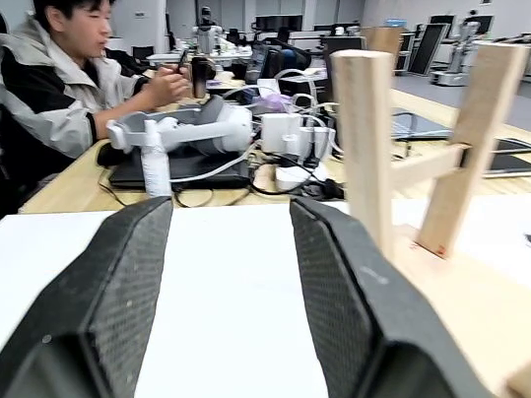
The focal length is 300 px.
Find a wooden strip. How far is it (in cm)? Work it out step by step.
Location: (497, 71)
Edge pixels: (438, 254), (505, 44)
Apparent size = √((505 - 438)² + (254 - 44)²) = 220 px
Actual size ≈ 21.1 cm
Depth = focal length × actual size / apparent size = 300 × 21.1 / 220 = 28.8 cm
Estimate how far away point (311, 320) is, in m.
0.077
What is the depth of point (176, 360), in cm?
25.4
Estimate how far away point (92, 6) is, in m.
0.835
